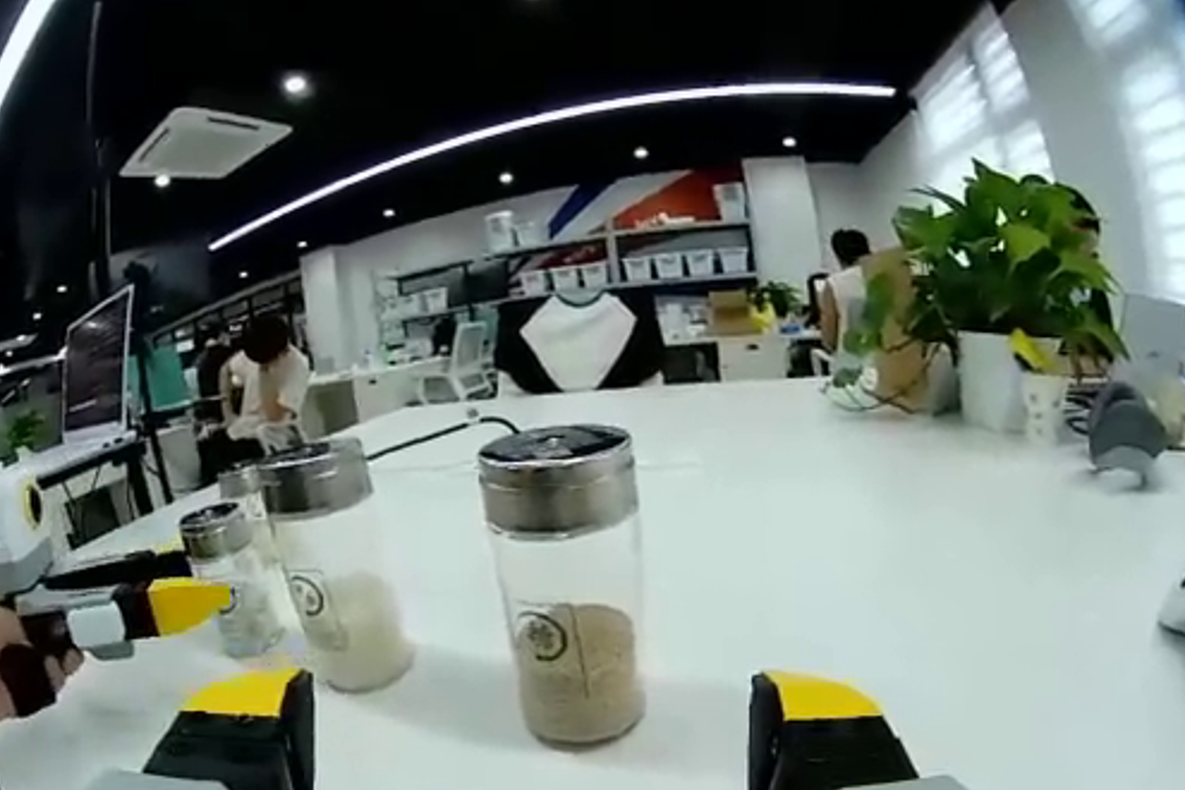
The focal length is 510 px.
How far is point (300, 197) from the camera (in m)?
3.910
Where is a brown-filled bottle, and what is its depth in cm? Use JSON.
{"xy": [563, 582], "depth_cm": 16.0}
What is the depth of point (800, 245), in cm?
411.2
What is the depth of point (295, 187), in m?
3.966
